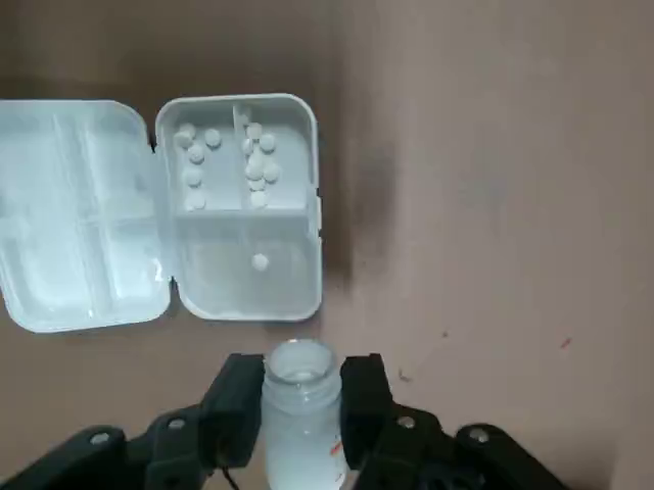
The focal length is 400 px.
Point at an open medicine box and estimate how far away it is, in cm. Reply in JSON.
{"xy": [209, 292], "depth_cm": 20.4}
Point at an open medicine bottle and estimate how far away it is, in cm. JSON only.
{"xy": [295, 433], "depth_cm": 12.0}
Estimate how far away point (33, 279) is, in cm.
19.4
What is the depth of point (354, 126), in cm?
19.9
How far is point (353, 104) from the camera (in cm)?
19.5
